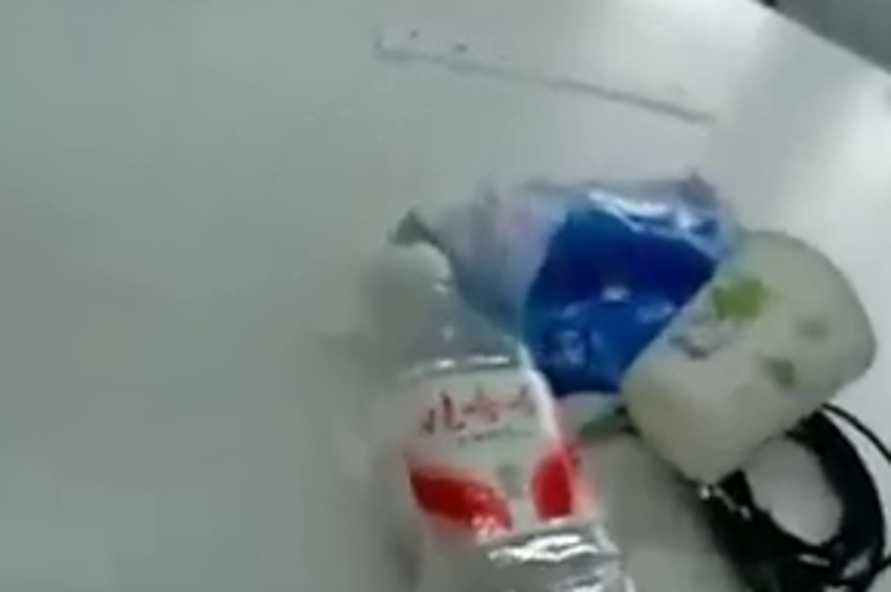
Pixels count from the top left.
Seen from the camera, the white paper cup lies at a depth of 21 cm.
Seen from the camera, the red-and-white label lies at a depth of 16 cm.
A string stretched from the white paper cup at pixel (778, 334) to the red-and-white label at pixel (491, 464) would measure 11 cm.
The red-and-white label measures 4 cm across.
